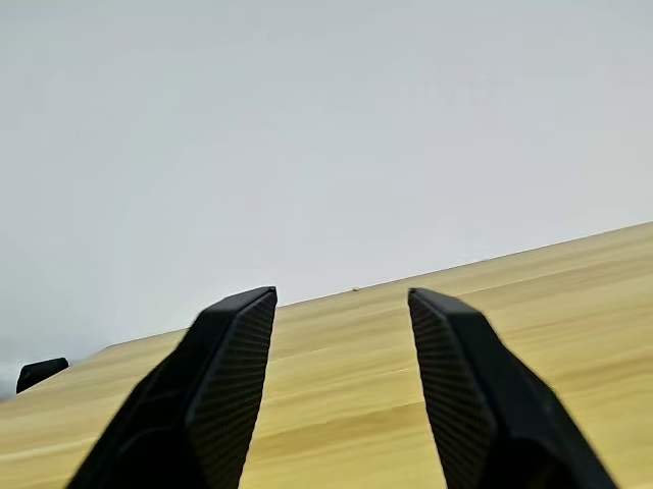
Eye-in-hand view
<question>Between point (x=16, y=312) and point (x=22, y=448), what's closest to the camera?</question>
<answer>Point (x=22, y=448)</answer>
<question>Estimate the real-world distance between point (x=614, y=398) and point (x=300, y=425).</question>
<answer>28.2 cm</answer>
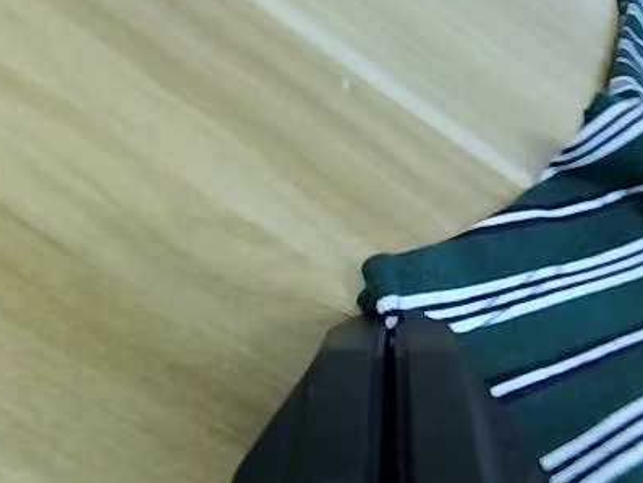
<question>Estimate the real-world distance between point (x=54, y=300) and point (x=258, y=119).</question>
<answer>6.0 cm</answer>
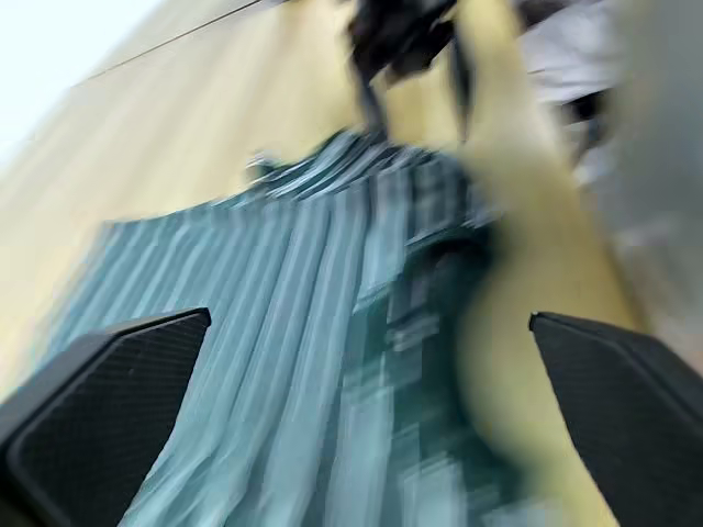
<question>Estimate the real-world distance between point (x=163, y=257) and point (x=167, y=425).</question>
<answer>29.5 cm</answer>
